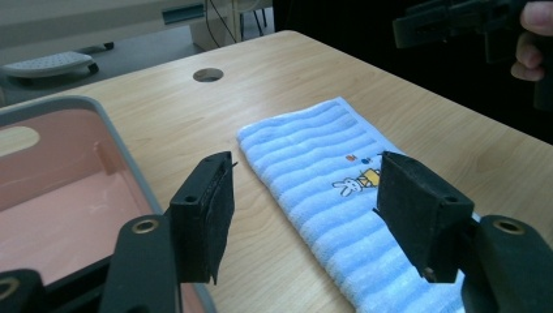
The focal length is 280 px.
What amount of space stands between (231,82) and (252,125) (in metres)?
0.146

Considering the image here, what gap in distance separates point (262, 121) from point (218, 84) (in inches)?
5.90

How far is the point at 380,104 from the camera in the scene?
0.405 meters

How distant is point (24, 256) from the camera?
229mm

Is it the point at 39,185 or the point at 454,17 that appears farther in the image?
the point at 39,185

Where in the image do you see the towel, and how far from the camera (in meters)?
(339, 189), 0.267 meters

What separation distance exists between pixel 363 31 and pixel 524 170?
94.7 cm

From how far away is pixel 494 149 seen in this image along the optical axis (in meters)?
0.337

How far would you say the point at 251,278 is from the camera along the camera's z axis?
0.223 meters

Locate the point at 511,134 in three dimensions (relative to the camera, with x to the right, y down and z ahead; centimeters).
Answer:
(30.1, -2.8, 35.9)

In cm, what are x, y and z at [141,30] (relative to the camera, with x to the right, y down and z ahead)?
(-61.6, -57.4, 128.0)

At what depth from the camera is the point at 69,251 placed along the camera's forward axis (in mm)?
233

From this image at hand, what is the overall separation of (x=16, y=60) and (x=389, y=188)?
1465 millimetres

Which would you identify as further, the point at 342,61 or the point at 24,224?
the point at 342,61

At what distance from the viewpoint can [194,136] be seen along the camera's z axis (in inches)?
13.73

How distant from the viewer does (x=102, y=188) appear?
27.9cm

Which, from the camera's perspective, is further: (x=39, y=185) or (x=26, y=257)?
(x=39, y=185)

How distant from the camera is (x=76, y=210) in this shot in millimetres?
262

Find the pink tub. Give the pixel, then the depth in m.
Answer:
(59, 196), 0.273 m
